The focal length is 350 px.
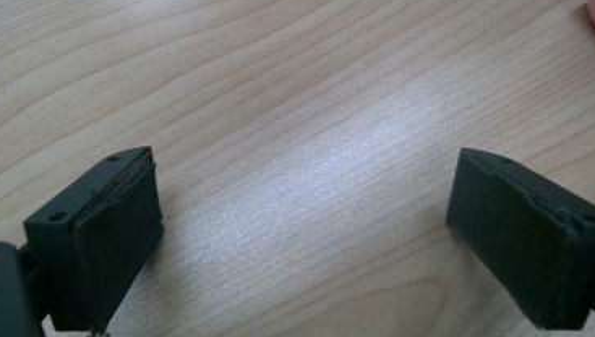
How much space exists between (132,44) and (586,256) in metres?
0.141

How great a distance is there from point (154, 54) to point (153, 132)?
33 millimetres

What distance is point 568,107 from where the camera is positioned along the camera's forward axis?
0.124 m

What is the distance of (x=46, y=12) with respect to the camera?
0.428ft

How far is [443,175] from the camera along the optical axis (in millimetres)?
111

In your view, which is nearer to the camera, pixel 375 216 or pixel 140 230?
pixel 140 230

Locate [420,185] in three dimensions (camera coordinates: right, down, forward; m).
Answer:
(0.038, 0.005, 0.109)

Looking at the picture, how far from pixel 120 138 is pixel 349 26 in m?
0.092

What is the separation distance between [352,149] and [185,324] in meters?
0.070

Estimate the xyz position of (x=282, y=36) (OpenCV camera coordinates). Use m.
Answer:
(-0.006, -0.049, 0.132)

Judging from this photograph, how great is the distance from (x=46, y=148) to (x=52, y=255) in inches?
2.53

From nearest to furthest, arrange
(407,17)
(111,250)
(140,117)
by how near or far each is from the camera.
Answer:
(111,250), (140,117), (407,17)

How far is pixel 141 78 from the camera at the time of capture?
0.120m

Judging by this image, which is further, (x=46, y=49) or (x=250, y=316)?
(x=46, y=49)

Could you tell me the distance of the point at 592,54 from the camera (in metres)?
0.135

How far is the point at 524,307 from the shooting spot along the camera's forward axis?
0.072 metres

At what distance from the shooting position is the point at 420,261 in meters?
0.099

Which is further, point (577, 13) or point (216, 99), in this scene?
point (577, 13)

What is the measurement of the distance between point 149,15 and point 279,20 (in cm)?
5.0

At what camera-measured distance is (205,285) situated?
93mm

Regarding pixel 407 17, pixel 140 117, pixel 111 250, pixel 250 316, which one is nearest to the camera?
pixel 111 250

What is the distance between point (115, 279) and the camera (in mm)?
70

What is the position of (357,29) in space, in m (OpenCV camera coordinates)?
(0.023, -0.053, 0.135)
